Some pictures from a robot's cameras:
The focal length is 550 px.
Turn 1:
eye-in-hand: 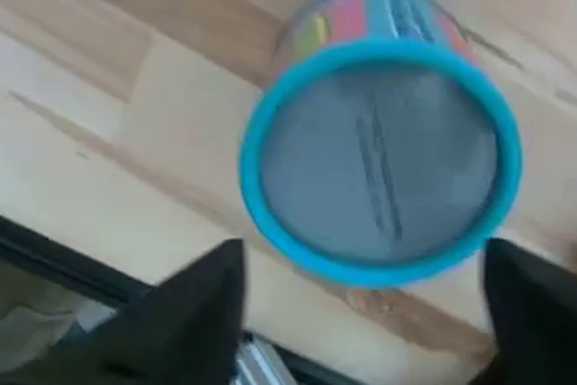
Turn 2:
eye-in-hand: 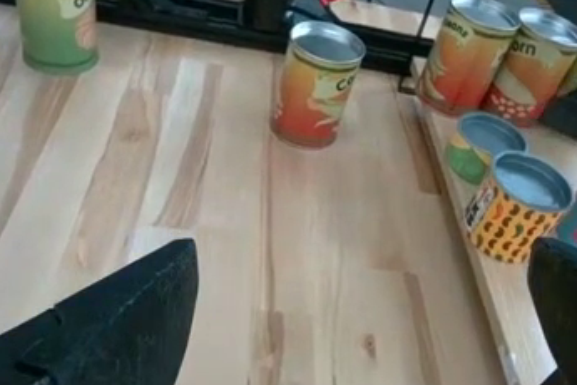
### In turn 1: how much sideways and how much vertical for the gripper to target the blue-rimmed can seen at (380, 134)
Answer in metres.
right 0.003 m; up 0.019 m

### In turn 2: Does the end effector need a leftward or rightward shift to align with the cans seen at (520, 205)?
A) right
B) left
A

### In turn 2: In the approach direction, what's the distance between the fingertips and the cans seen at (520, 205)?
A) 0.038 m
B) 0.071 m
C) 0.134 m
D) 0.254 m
D

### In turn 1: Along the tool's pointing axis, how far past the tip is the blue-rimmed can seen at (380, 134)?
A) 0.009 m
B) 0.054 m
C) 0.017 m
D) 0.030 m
D

